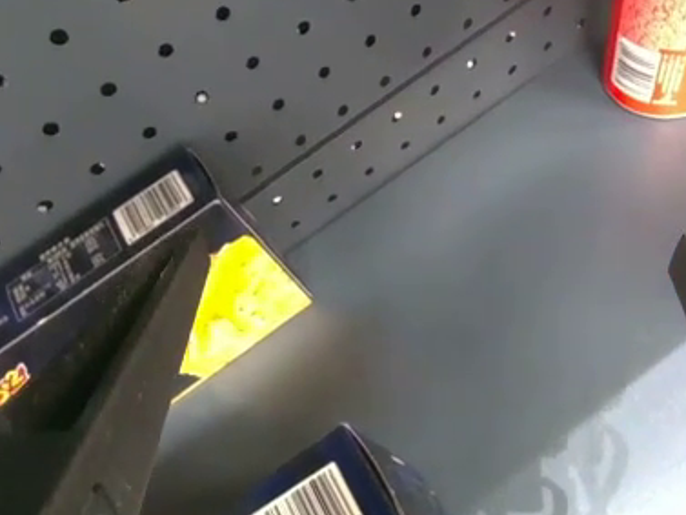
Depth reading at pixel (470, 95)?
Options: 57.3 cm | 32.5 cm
32.5 cm
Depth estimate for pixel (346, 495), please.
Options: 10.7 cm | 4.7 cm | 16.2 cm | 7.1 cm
16.2 cm
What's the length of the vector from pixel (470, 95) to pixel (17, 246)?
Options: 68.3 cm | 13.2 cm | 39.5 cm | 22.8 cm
22.8 cm
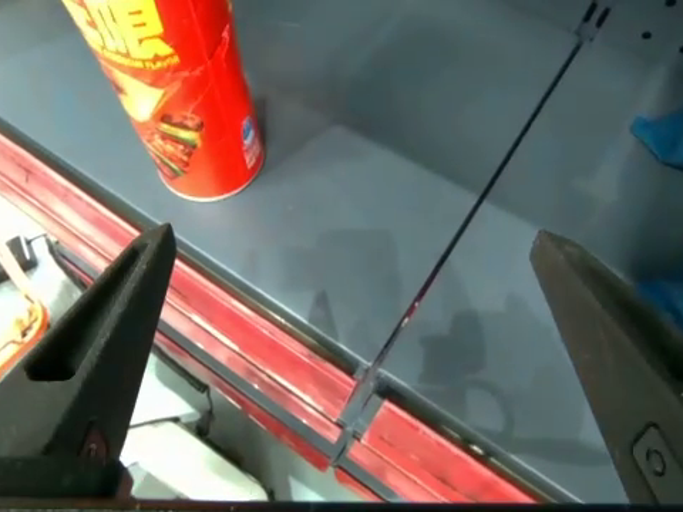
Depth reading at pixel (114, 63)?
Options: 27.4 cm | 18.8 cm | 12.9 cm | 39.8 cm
18.8 cm
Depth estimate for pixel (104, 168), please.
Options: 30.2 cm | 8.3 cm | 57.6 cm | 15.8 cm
30.2 cm
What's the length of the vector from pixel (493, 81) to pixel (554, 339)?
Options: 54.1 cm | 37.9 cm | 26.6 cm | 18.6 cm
18.6 cm
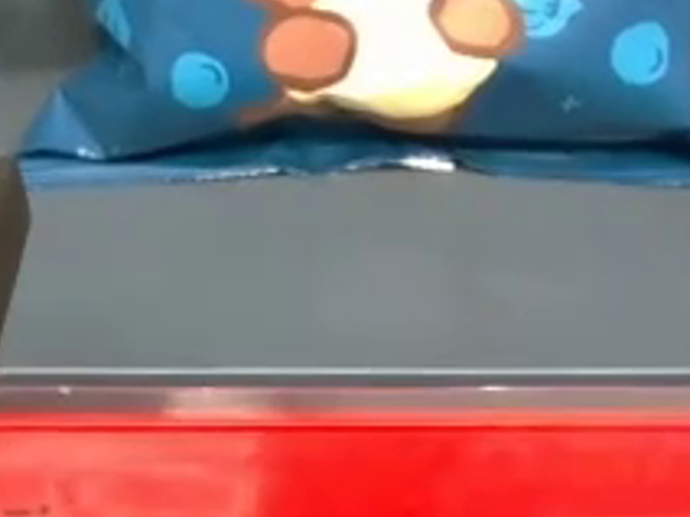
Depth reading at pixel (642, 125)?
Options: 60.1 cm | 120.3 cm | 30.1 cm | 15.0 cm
30.1 cm
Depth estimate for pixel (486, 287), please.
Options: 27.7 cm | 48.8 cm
27.7 cm
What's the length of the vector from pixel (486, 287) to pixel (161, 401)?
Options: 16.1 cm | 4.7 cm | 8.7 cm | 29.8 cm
8.7 cm
